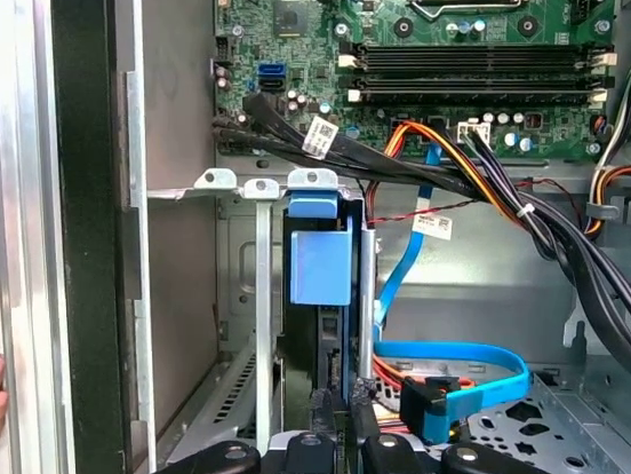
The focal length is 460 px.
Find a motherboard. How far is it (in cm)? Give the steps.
Location: (487, 42)
Opposite edges: (216, 56), (615, 56)
Size in the image = 615 − 216 = 399 px
True size ≈ 23.4 cm
Depth = focal length × true size / size in the image = 460 × 23.4 / 399 = 27.0 cm
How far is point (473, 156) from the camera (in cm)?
25.7
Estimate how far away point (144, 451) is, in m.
0.16
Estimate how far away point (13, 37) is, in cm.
32.1
